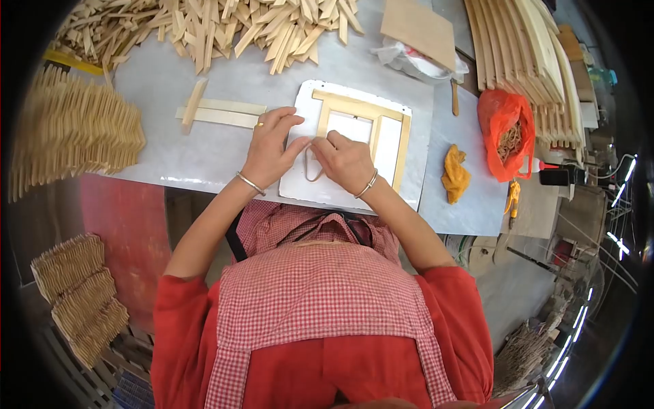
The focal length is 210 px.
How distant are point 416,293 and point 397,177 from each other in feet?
0.787

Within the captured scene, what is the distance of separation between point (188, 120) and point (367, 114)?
0.332 m

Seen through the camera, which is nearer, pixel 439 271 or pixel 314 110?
pixel 439 271

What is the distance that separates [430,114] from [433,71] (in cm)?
10.4

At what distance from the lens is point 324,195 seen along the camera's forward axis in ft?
1.243

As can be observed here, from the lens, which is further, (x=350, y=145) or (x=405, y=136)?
(x=405, y=136)

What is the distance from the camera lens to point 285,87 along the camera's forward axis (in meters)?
0.333

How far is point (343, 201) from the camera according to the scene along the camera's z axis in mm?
389

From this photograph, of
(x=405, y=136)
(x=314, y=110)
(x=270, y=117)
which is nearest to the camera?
(x=270, y=117)

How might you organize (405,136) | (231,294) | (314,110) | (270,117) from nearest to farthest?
(231,294)
(270,117)
(314,110)
(405,136)

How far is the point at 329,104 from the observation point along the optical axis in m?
0.345

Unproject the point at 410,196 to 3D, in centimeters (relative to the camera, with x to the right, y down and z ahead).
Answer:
(17.5, -1.5, 42.0)

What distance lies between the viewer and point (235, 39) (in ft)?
0.911

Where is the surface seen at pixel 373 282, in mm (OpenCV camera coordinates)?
(48, 84, 209)

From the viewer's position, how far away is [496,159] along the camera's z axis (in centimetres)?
39.5

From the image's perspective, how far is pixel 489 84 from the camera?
1.199 ft

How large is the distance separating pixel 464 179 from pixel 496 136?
0.163 m

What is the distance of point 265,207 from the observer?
1.346 feet

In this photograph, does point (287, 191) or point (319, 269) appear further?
point (287, 191)

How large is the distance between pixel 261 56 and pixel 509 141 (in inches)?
26.52

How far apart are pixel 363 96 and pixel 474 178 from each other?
38.3 cm

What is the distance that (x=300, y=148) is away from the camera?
31.1 cm

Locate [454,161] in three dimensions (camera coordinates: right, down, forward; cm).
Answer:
(28.5, -9.4, 40.4)
